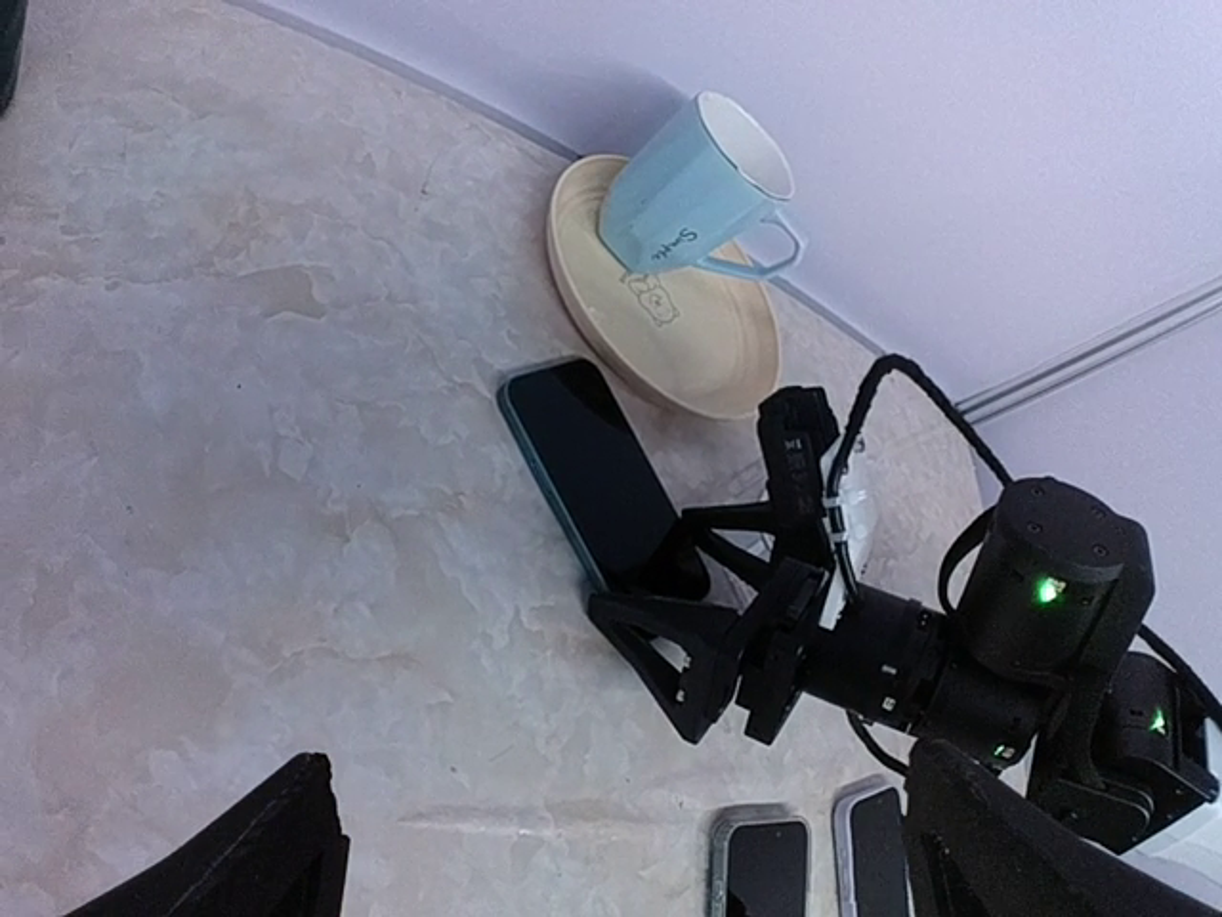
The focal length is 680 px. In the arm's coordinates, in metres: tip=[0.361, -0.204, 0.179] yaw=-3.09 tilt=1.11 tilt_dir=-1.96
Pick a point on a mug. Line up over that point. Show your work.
Mug: at (690, 180)
Where the gripper would land: (318, 777)
Error right in the image ≈ 0.120 m
Error up in the image ≈ 0.303 m
Image right, in the arm's axes = (cos(yaw), sin(yaw)) = (cos(-3.09), sin(-3.09)) = (-0.999, -0.052)
Image up, in the arm's axes = (-sin(yaw), cos(yaw)) = (0.052, -0.999)
Move = error right × image right + error up × image up = 0.120 × (-0.999, -0.052) + 0.303 × (0.052, -0.999) = (-0.104, -0.309) m
New position = tip + move = (0.361, -0.204) + (-0.104, -0.309) = (0.257, -0.513) m
Distance to move = √((-0.104)² + (-0.309)²) = 0.326 m
Already lined up (within 0.02 m)? 0.326 ≥ 0.02, so no
